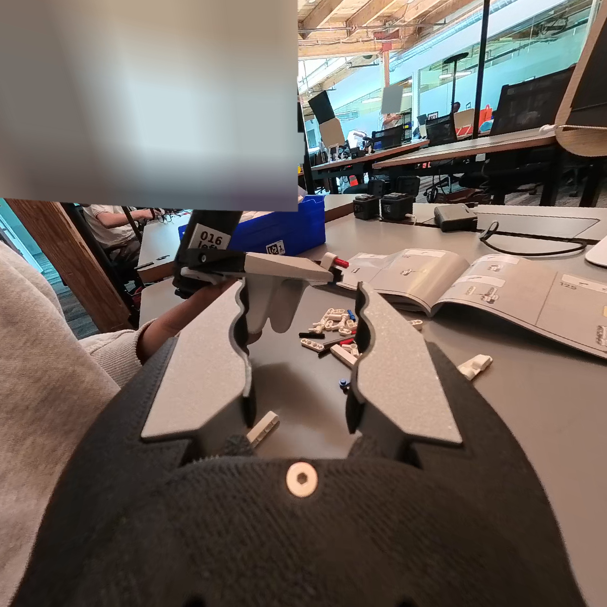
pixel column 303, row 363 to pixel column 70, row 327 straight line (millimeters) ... 3015
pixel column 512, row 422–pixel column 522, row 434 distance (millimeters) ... 8
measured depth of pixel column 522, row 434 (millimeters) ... 163
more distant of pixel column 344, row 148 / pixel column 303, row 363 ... pixel column 344, row 148
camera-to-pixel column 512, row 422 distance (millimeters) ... 169
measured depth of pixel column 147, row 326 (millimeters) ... 252
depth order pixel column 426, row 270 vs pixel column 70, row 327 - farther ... pixel column 70, row 327
